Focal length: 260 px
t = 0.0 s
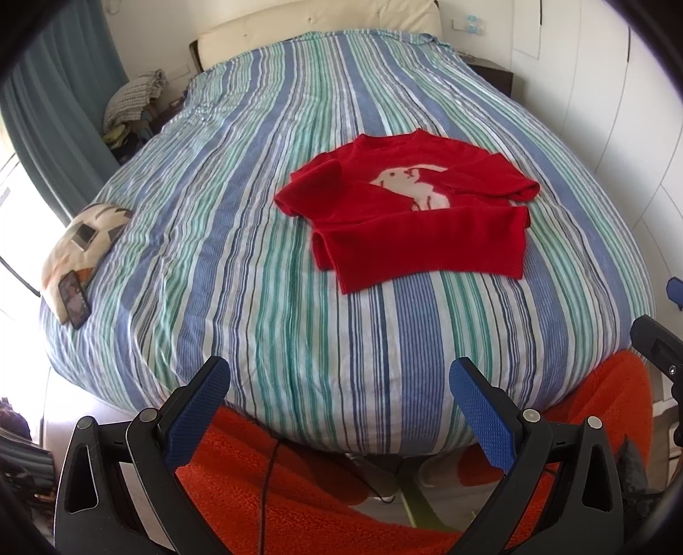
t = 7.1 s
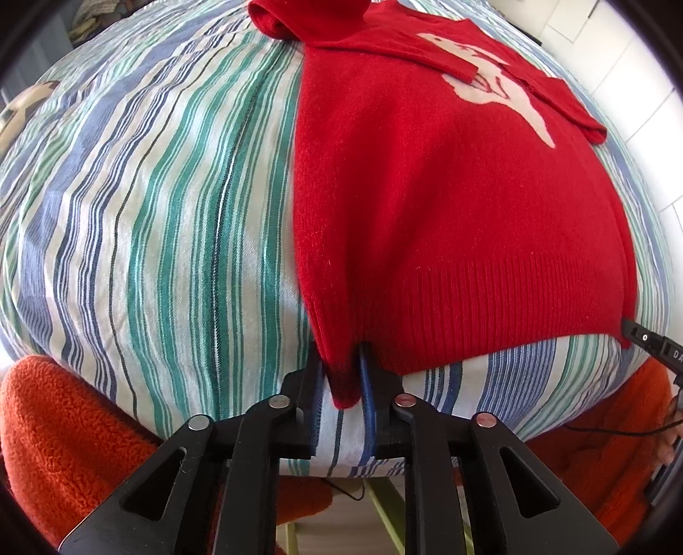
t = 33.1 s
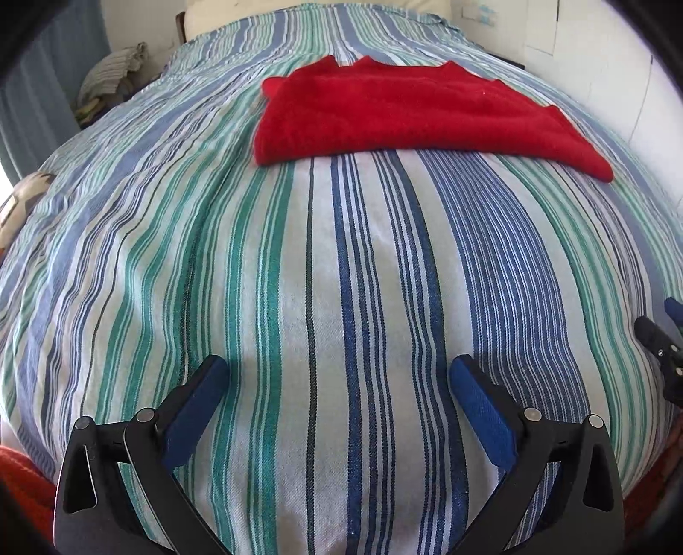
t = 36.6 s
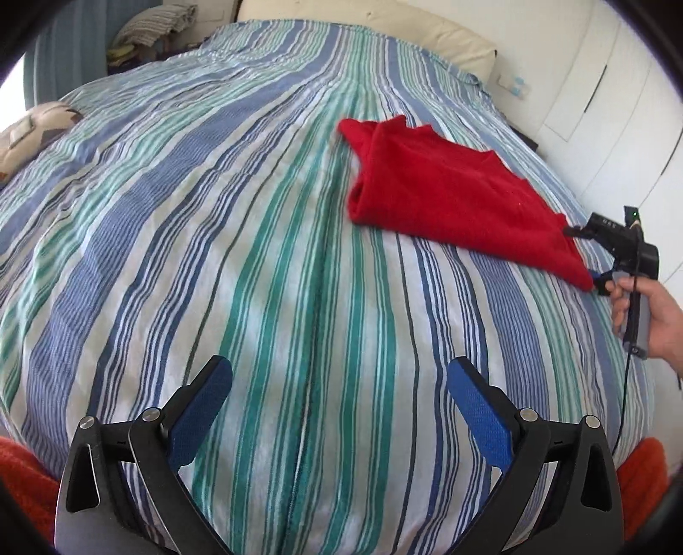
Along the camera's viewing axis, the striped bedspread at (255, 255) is 0.160 metres out.
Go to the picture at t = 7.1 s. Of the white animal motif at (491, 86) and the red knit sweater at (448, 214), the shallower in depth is the red knit sweater.
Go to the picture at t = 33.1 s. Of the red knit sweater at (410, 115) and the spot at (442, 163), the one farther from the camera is the red knit sweater at (410, 115).
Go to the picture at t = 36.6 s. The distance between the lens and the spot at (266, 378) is 0.121 metres.
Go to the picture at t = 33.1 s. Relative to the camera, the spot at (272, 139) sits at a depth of 0.159 metres.
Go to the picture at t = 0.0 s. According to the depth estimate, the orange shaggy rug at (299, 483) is 0.229 metres from the camera.
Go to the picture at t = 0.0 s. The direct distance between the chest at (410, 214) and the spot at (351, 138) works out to 0.313 metres.
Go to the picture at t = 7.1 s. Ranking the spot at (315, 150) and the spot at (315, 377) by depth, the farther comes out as the spot at (315, 150).
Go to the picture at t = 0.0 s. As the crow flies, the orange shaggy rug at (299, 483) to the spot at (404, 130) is 0.690 metres.
